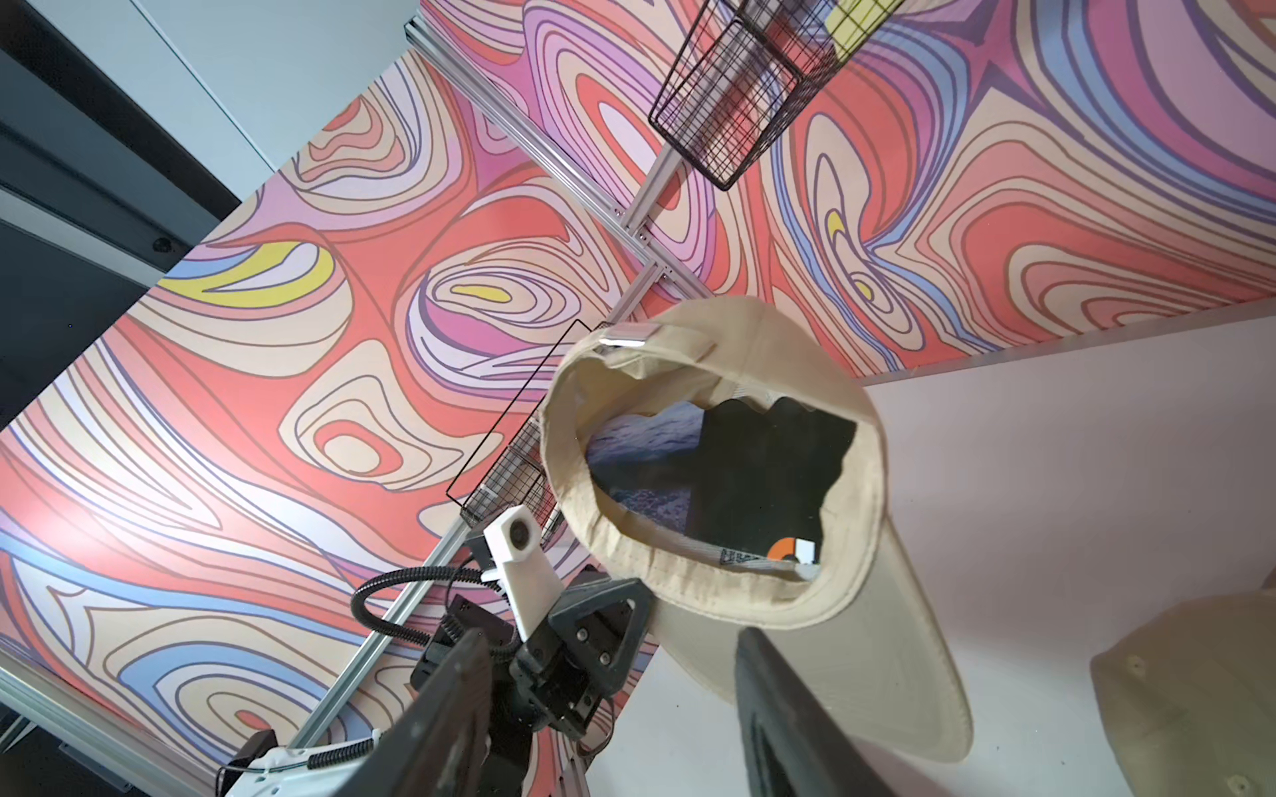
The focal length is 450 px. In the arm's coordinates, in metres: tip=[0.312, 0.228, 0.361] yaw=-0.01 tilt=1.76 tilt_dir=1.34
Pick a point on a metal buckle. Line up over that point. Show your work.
Metal buckle: at (623, 339)
Where the gripper would land: below the picture
Error right in the picture: about 0.042 m
Error up in the picture: about 0.118 m
Picture right, in the arm's axes = (cos(yaw), sin(yaw)) = (cos(-0.01), sin(-0.01)) = (1.000, -0.010)
Picture up, in the arm's axes = (-sin(yaw), cos(yaw)) = (0.010, 1.000)
Move = error right * picture right + error up * picture up = 0.042 * (1.000, -0.010) + 0.118 * (0.010, 1.000) = (0.043, 0.118) m
Goal = tip + move = (0.312, 0.228) + (0.043, 0.118) = (0.355, 0.346) m
Length of the move = sqrt(0.043^2 + 0.118^2) = 0.126 m
Lined up to begin with (within 0.02 m)? 0.126 >= 0.02, so no
